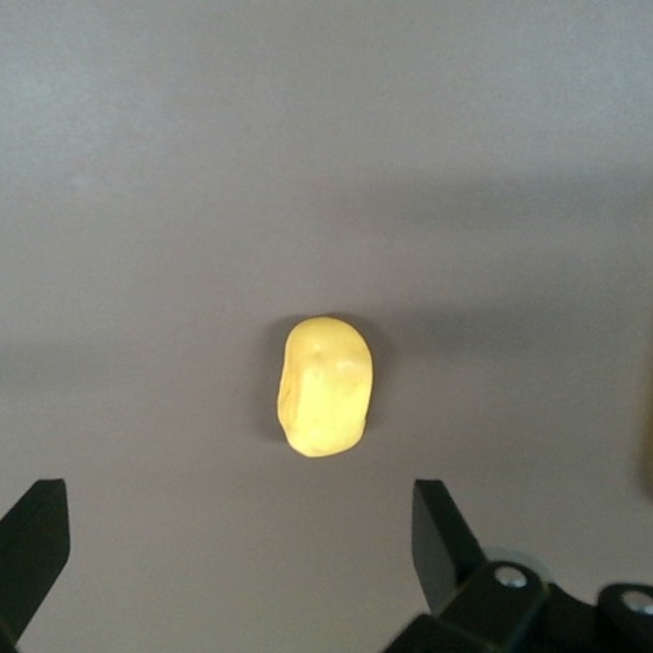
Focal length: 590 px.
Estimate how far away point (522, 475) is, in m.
0.424
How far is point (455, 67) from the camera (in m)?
0.357
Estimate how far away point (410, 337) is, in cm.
40.1
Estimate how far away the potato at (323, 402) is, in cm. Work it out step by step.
True size ≈ 8.9 cm
Opposite edges: (316, 456), (336, 317)
Size in the image = √((336 − 316)² + (456 − 317)²) = 140 px
Distance = focal length × true size ÷ size in the image = 590 × 8.9 ÷ 140 = 37.5 cm
